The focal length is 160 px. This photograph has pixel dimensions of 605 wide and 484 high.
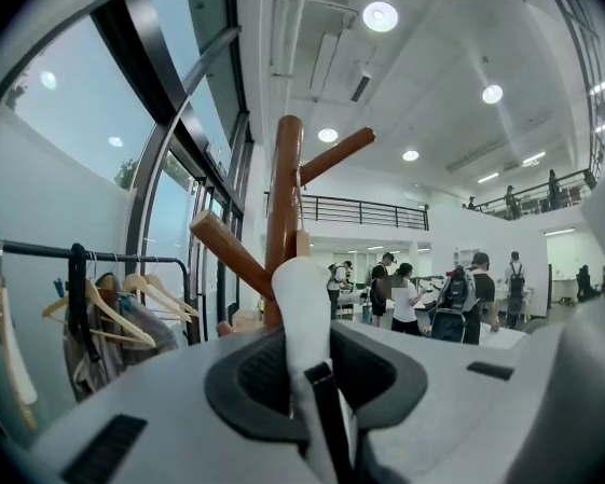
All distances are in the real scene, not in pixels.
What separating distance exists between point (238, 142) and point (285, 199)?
3234 millimetres

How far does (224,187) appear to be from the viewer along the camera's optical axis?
208.5cm

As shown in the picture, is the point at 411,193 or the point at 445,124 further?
the point at 411,193

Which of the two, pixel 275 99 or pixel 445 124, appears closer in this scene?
pixel 275 99

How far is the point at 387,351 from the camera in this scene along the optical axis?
0.198 feet

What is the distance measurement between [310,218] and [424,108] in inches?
180.07

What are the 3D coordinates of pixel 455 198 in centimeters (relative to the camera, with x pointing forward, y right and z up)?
(555.3, 696.5, 200.4)

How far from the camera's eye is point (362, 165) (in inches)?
202.49

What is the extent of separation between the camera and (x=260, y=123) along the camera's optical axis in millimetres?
3015

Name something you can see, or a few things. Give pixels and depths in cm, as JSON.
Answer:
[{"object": "coat rack", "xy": [284, 208], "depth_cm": 15.1}]

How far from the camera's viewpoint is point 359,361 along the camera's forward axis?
6.8cm

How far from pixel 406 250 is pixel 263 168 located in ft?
18.160

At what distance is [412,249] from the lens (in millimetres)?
5112

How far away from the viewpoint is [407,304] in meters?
1.943

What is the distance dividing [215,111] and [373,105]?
12.722 ft

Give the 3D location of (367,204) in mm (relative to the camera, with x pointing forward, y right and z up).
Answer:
(5097, 2145, 1267)

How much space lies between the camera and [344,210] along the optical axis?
4.958 m

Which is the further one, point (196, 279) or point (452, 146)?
point (452, 146)
